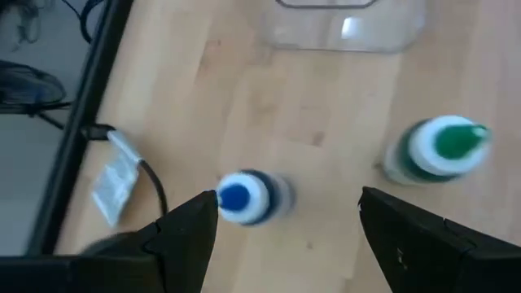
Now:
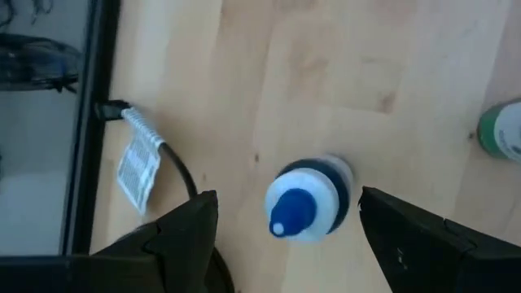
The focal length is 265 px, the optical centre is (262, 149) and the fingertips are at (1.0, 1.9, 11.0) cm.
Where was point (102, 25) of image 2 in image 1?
[100, 61]
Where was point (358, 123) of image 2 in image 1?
[297, 152]
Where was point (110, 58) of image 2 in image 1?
[102, 88]
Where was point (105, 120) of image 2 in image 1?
[89, 140]
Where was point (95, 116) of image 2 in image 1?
[82, 136]
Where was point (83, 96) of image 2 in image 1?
[73, 117]
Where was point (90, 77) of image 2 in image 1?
[82, 102]
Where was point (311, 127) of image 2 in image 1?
[262, 154]
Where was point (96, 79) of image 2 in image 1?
[87, 105]
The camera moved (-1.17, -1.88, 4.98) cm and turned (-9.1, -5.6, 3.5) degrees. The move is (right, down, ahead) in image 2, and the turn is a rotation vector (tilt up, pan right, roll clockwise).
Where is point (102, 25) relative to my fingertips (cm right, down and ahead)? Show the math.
Same point in image 1: (100, 61)
Lens distortion: small
With the camera's turn undone = (100, 61) rotated by (9.1, 5.6, -3.5) degrees = (119, 27)
Parallax in x = 119 - 102 = 17 px
Pixels from centre = 119 - 262 = -143 px
Depth = (focal length * move right - pixels from centre * move ahead) / parallax = (265 * (-1.17) - (-143) * 4.98) / 17 = (-310.05 - (-712.14)) / 17 = 402.09 / 17 = 23.7 cm
Right of the camera: about -14.6 cm
Down from the camera: about -11.2 cm
Offset = (right, down, depth) - fingertips = (-14.6, -11.2, 23.7) - (1.0, 1.9, 11.0) = (-15.6, -13.1, 12.7) cm
Between the fingers? no
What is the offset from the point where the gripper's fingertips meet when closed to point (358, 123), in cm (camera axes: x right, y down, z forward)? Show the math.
Same point in image 1: (297, 152)
Lens distortion: small
With the camera's turn undone = (297, 152) rotated by (9.1, 5.6, -3.5) degrees = (323, 106)
Parallax in x = 323 - 358 = -35 px
Pixels from centre = 323 - 262 = 61 px
Depth = (focal length * move right - pixels from centre * move ahead) / parallax = (265 * (-1.17) - 61 * 4.98) / (-35) = (-310.05 - 303.78) / (-35) = -613.83 / (-35) = 17.5 cm
Right of the camera = (x - centre x) * depth / focal length = (358 - 262) * 17.5 / 265 = 6.3 cm
Down from the camera = (y - centre y) * depth / focal length = (123 - 149) * 17.5 / 265 = -1.7 cm
Offset = (right, down, depth) - fingertips = (6.3, -1.7, 17.5) - (1.0, 1.9, 11.0) = (5.3, -3.6, 6.5) cm
Between the fingers? no
